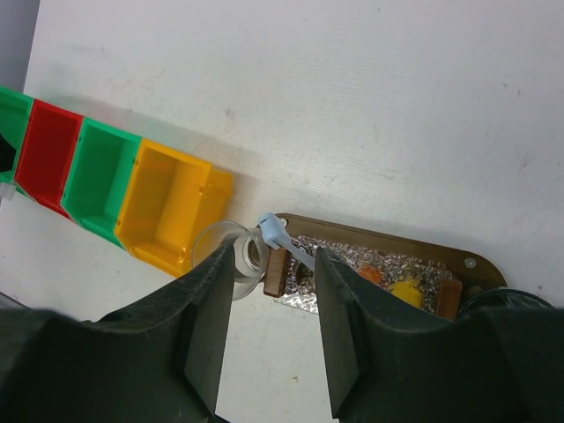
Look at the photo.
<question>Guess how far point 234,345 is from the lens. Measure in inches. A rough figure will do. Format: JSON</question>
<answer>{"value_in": 20}</answer>
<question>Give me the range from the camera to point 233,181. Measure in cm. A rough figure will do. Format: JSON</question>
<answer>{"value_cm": 51}</answer>
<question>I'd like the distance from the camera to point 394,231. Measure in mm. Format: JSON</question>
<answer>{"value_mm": 429}</answer>
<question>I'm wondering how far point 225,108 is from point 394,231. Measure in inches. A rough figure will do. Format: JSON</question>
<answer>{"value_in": 12}</answer>
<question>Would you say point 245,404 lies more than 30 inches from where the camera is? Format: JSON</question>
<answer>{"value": false}</answer>
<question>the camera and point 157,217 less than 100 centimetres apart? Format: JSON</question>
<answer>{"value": true}</answer>
